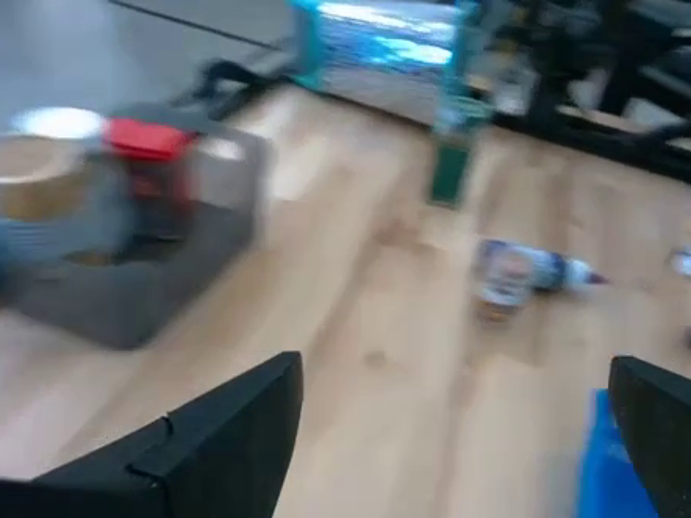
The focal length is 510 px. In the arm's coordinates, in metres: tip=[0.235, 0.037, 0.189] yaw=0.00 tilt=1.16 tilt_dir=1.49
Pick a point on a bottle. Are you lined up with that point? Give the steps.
Bottle: at (562, 274)
Spot straight below the gripper: below the image
Error right in the image ≈ 0.141 m
Error up in the image ≈ 0.237 m
Image right, in the arm's axes = (cos(yaw), sin(yaw)) = (cos(0.00), sin(0.00)) = (1.000, 0.000)
Image up, in the arm's axes = (-sin(yaw), cos(yaw)) = (0.000, 1.000)
Move = error right * image right + error up * image up = 0.141 * (1.000, 0.000) + 0.237 * (0.000, 1.000) = (0.141, 0.237) m
New position = tip + move = (0.235, 0.037) + (0.141, 0.237) = (0.376, 0.274) m
Length of the move = sqrt(0.141^2 + 0.237^2) = 0.276 m
Lined up (within 0.02 m)? 0.276 >= 0.02, so no
